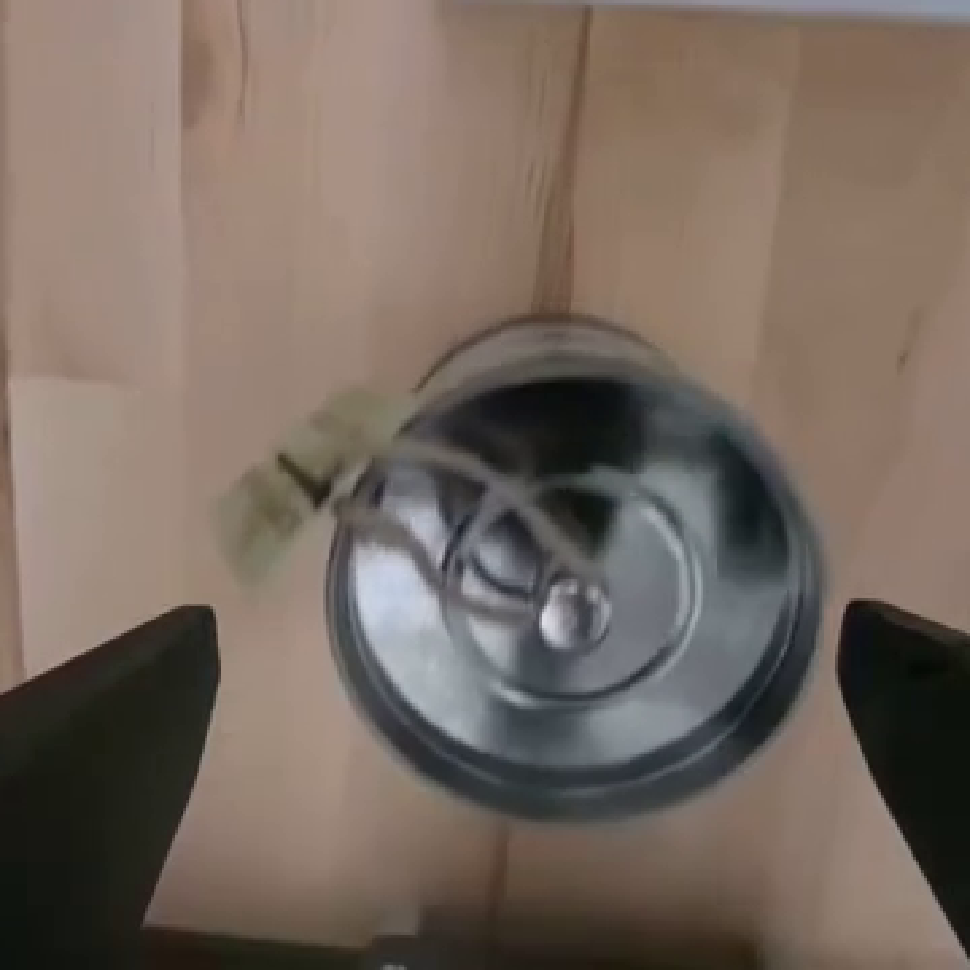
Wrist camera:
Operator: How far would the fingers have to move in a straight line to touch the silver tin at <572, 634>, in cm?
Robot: roughly 2.3 cm
